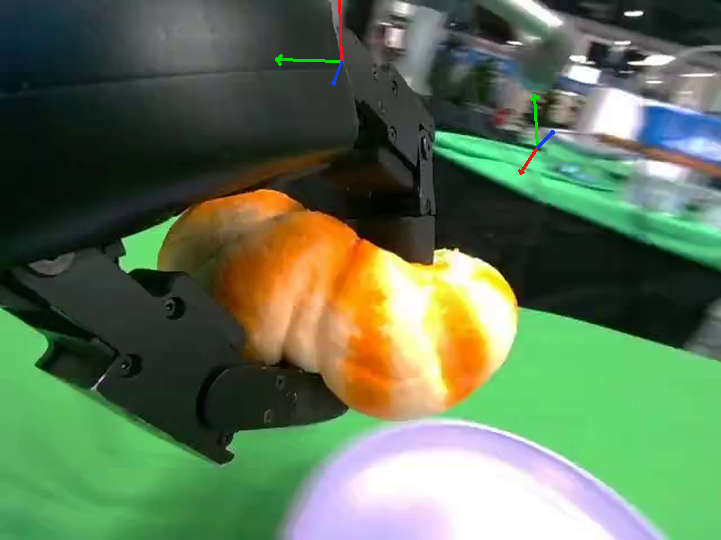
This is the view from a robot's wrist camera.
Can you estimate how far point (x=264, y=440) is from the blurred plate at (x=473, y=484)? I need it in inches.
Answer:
Around 4.6 inches
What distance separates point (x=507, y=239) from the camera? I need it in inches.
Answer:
Around 32.5 inches
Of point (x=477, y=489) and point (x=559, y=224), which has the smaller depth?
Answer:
Point (x=477, y=489)
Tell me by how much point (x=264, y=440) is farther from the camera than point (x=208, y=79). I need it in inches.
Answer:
Around 7.2 inches
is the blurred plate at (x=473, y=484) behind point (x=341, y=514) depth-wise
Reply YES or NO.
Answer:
YES
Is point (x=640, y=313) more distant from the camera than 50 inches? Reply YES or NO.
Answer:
NO
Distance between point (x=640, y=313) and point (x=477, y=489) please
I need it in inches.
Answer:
Around 28.1 inches
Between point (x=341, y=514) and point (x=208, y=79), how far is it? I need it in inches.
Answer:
Around 7.9 inches
